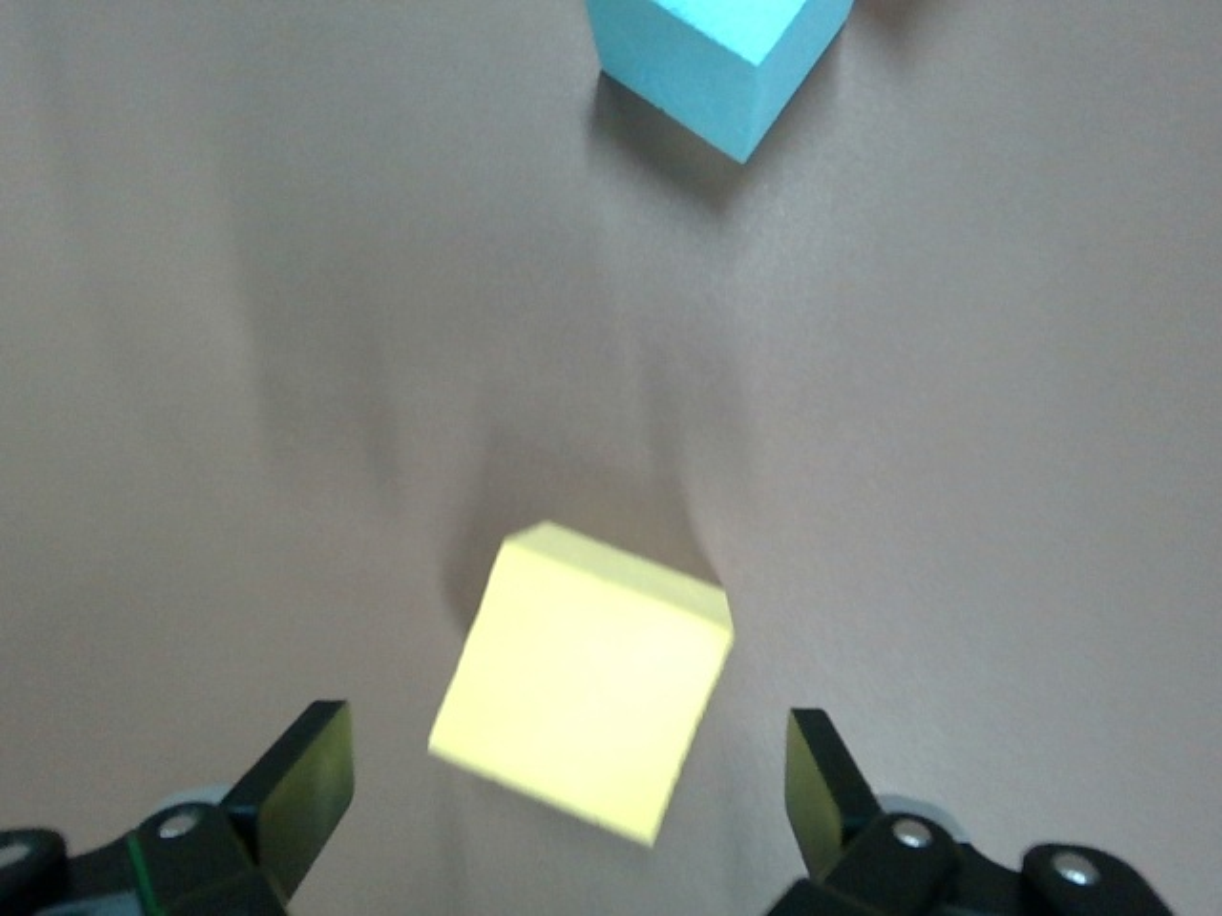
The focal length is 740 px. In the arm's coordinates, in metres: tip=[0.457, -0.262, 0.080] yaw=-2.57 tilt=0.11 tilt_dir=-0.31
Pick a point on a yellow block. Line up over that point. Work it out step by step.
Yellow block: at (596, 649)
Going straight down, the gripper lands at: (585, 704)
Offset right in the picture: about 0.003 m
Offset up in the picture: about 0.014 m
Picture right, in the arm's axes = (cos(yaw), sin(yaw)) = (cos(-2.57), sin(-2.57)) = (-0.841, -0.541)
Picture up, in the arm's axes = (-sin(yaw), cos(yaw)) = (0.541, -0.841)
Move = offset right * picture right + offset up * picture up = 0.003 * (-0.841, -0.541) + 0.014 * (0.541, -0.841) = (0.005, -0.013) m
New position = tip + move = (0.457, -0.262) + (0.005, -0.013) = (0.462, -0.275) m
Distance to move = sqrt(0.005^2 + (-0.013)^2) = 0.014 m
Lined up already (within 0.02 m)? 0.014 < 0.02, so yes
